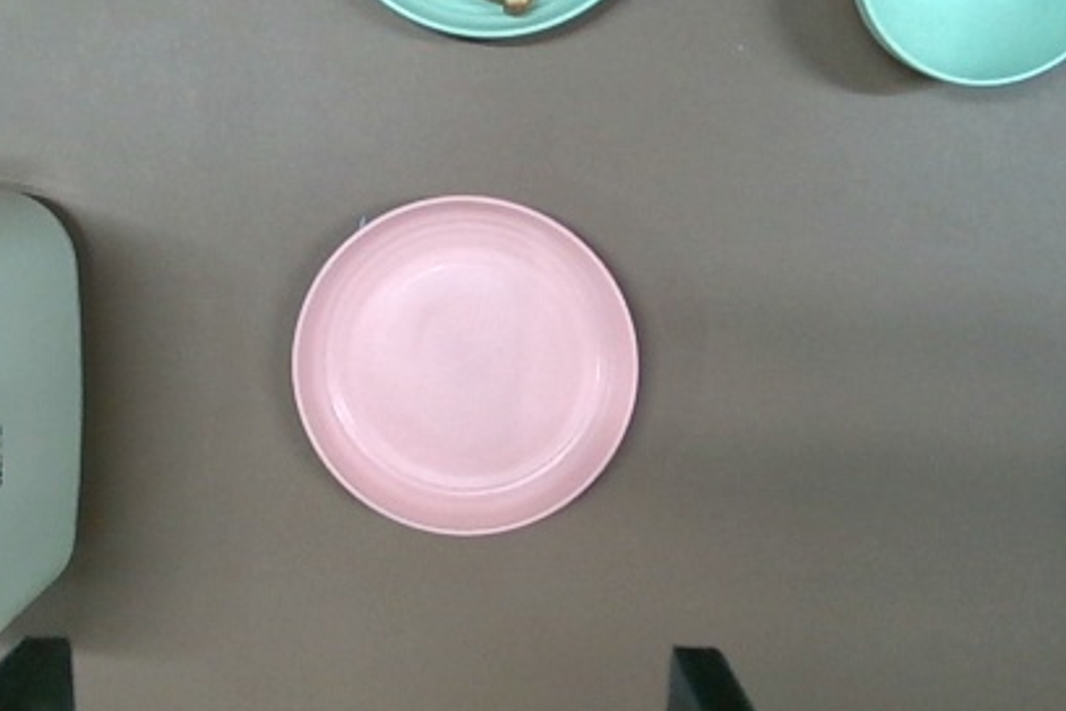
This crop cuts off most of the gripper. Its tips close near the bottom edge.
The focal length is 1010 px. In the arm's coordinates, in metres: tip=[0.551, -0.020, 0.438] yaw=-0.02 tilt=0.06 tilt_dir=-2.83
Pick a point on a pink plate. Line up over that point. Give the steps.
Pink plate: at (467, 363)
Where the gripper would land: (459, 346)
Gap right in the picture: about 0.005 m
Gap up in the picture: about -0.010 m
Picture right, in the arm's axes = (cos(yaw), sin(yaw)) = (cos(-0.02), sin(-0.02)) = (1.000, -0.020)
Picture up, in the arm's axes = (-sin(yaw), cos(yaw)) = (0.020, 1.000)
Move = gap right * picture right + gap up * picture up = 0.005 * (1.000, -0.020) + (-0.010) * (0.020, 1.000) = (0.005, -0.010) m
New position = tip + move = (0.551, -0.020) + (0.005, -0.010) = (0.556, -0.030) m
Length of the move = sqrt(0.005^2 + (-0.010)^2) = 0.011 m
Lined up before the move (within 0.02 m)? 0.011 < 0.02, so yes
